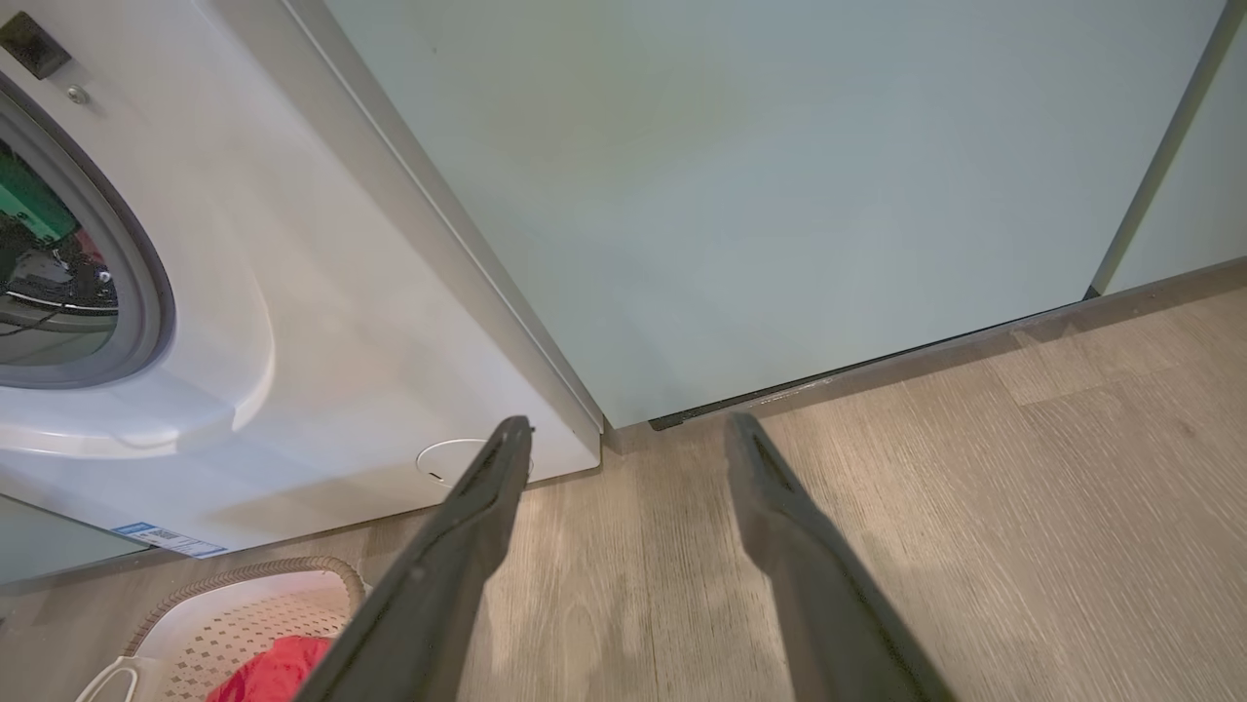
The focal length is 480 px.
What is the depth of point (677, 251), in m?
0.299
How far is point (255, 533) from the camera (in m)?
0.572
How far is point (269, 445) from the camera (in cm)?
41.7
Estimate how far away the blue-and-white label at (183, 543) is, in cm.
55.8
